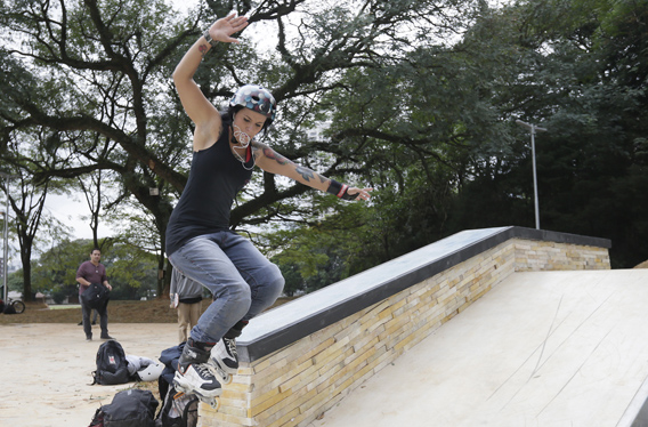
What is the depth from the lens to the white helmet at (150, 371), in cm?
645.9
